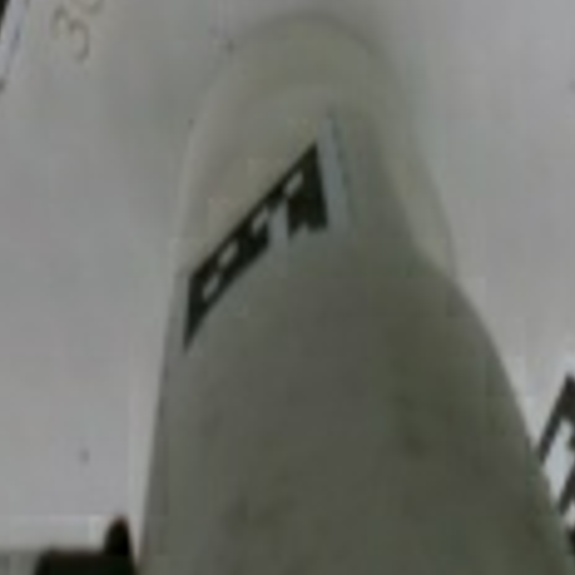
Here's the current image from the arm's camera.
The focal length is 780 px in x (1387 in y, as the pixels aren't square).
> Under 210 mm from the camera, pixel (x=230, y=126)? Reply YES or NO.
YES
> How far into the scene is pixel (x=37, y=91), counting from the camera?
130 mm
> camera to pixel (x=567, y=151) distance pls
138 mm
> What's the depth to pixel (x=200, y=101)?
132 mm
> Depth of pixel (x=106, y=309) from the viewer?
139 mm
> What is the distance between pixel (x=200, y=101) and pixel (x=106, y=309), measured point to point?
27 mm
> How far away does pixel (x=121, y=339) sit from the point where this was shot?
141 mm
